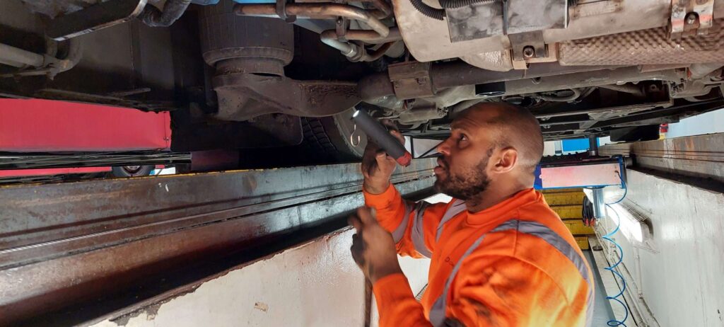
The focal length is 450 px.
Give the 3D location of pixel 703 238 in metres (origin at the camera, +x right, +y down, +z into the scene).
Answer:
(1.79, 0.39, 2.36)

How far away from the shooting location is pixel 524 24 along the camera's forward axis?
2.94 ft

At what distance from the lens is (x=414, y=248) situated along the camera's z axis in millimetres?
1906

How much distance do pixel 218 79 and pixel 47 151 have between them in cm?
293

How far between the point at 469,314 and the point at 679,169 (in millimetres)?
2740

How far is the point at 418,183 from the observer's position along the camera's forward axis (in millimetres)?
3494

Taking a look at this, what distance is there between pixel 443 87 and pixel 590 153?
17.9 ft

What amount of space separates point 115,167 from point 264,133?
3.61 metres

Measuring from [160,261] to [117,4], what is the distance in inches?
23.7

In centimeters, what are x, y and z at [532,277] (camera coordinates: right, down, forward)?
(41, 27, 107)

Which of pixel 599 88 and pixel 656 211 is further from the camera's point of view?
pixel 656 211

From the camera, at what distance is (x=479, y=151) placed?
1.44 meters

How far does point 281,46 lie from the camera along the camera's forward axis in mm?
1444

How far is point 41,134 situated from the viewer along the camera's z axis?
3586mm

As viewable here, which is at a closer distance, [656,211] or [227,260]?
[227,260]

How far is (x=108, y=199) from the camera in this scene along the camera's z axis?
0.97 metres

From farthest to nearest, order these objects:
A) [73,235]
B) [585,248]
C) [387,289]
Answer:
[585,248] → [387,289] → [73,235]

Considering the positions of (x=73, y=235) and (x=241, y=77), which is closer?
(x=73, y=235)

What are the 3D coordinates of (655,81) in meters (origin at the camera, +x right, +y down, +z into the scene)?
(1.78, -0.50, 2.73)

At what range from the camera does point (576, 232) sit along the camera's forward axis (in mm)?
9070

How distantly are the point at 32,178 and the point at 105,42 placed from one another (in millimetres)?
3463

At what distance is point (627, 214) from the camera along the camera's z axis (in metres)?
4.38

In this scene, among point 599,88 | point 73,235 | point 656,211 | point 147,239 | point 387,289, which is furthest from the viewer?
point 656,211
